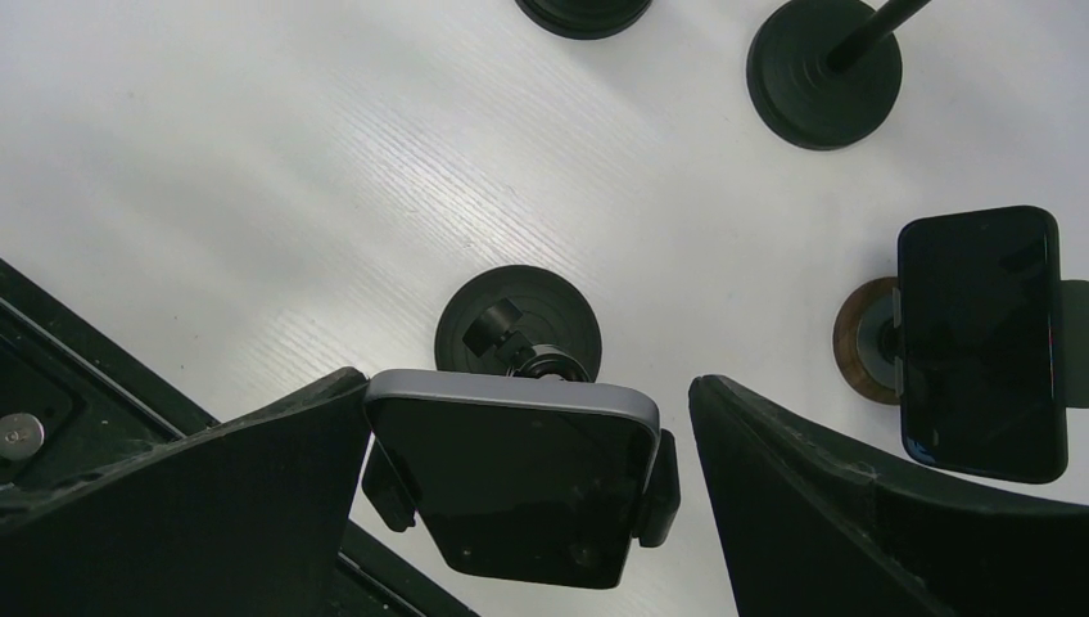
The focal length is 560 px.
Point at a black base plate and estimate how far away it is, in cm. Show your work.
Pixel: (822, 108)
Opposite edges: (748, 75), (900, 75)
Apparent size = 900 − 748 = 152 px
Physical size ≈ 11.0 cm
Depth = focal length × physical size ÷ apparent size = 560 × 11.0 ÷ 152 = 40.5 cm
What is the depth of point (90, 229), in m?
0.363
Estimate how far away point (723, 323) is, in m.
0.398
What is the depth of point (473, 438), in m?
0.131
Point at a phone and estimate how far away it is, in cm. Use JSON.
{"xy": [981, 302], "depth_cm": 31.2}
